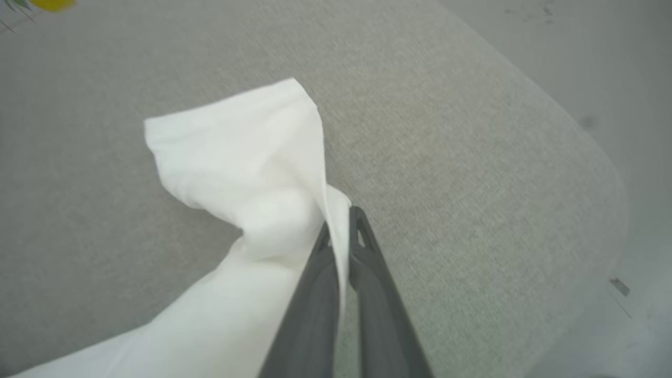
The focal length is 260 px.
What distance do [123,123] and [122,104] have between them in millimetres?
17

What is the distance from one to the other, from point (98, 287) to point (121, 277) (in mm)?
13

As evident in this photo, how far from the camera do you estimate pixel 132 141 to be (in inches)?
6.99

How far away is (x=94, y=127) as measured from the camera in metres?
0.182

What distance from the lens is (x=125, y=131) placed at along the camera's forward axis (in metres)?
0.181

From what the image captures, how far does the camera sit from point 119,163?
0.171 metres

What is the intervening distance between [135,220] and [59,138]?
4.02 inches

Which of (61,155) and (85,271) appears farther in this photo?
(61,155)

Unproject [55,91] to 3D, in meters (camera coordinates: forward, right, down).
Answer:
(0.201, -0.234, -0.082)

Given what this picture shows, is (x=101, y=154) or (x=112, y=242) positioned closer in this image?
(x=112, y=242)

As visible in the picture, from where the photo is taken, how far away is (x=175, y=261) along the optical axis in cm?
14.6

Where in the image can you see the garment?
[236,158]

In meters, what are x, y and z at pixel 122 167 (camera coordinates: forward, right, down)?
(0.170, -0.144, -0.015)

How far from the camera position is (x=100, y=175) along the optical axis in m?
0.168

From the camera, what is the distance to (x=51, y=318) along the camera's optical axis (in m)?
0.132

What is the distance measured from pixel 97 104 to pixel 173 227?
0.415 feet

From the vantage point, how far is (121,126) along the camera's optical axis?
0.182m
